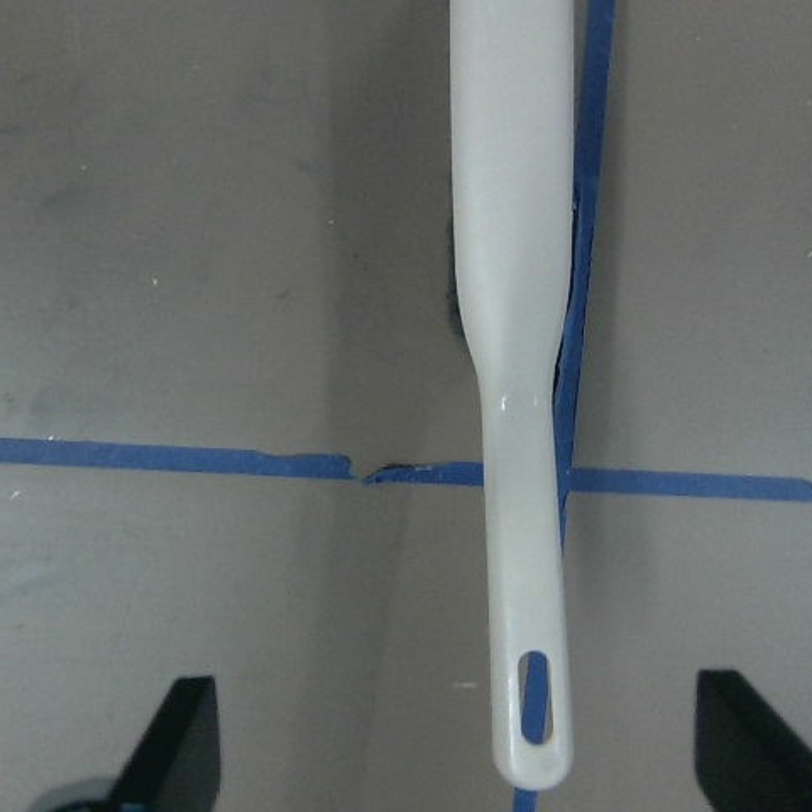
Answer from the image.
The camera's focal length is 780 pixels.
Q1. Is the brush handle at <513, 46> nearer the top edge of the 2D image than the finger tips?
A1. Yes.

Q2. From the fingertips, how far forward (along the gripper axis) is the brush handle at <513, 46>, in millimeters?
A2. 95mm.

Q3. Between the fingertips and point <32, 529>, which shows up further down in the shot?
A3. The fingertips are further down in the shot.

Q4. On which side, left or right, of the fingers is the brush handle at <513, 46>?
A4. From what I can see, right.

